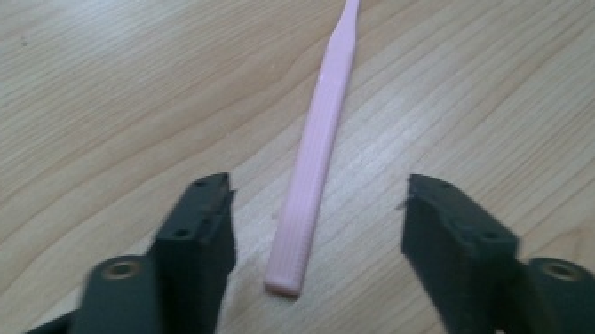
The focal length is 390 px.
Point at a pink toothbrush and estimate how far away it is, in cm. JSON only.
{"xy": [315, 164], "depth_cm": 14.6}
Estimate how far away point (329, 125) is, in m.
0.15
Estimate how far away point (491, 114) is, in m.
0.16
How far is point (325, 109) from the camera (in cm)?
15.6
